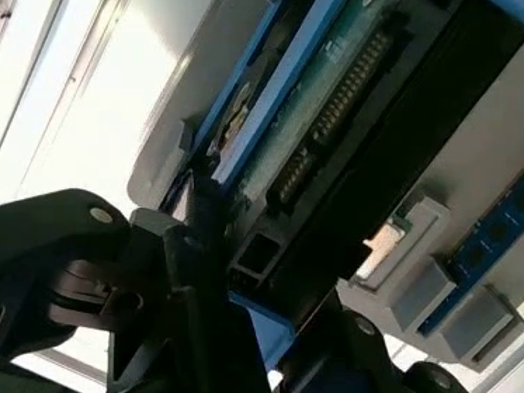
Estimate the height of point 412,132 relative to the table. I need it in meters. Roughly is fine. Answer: approx. 0.15m
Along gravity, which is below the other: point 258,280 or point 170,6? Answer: point 170,6
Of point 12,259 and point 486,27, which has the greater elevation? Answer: point 12,259
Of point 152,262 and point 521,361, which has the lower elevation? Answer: point 521,361
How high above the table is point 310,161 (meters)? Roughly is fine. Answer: approx. 0.14m
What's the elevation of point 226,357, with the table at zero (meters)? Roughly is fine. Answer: approx. 0.19m
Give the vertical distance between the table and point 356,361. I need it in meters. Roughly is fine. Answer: approx. 0.17m
